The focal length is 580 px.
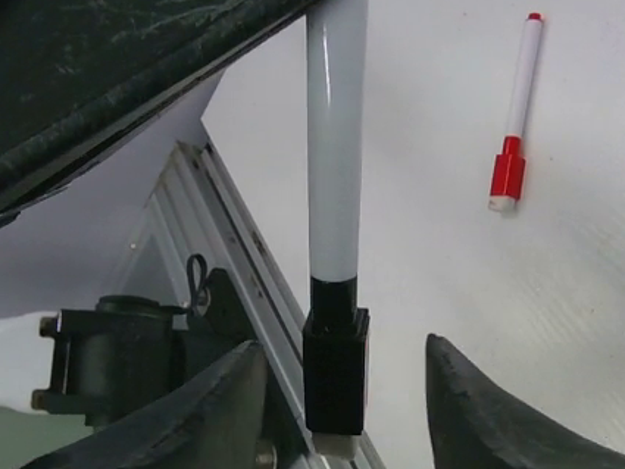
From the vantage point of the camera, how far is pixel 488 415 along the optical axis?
87mm

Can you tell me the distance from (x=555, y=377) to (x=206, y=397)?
0.218m

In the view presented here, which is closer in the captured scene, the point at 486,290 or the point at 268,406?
the point at 486,290

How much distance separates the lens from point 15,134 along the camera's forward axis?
87mm

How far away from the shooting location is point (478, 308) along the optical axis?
1.018 ft

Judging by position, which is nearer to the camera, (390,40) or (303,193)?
(390,40)

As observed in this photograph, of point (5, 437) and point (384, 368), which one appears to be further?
point (5, 437)

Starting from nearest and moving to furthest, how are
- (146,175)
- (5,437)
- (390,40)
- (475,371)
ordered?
(475,371)
(390,40)
(5,437)
(146,175)

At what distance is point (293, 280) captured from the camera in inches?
17.73

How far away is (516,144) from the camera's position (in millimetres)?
303

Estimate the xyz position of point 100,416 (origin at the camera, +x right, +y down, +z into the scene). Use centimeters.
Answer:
(-13.4, 11.6, 37.4)

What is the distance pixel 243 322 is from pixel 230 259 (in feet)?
0.214

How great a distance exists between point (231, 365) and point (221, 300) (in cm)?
37.8

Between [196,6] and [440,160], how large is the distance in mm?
286

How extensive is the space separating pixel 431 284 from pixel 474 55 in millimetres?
140

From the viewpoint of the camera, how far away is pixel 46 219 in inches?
26.56

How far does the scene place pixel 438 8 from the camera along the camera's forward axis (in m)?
0.382

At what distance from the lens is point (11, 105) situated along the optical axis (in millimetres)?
87

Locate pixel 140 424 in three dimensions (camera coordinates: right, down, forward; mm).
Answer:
(-26, 29, 90)

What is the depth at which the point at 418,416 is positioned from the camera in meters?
0.328

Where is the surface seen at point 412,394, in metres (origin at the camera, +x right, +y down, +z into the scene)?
(0.059, 0.095, 0.334)

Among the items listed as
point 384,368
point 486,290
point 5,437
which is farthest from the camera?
point 5,437

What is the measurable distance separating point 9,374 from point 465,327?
0.906 feet
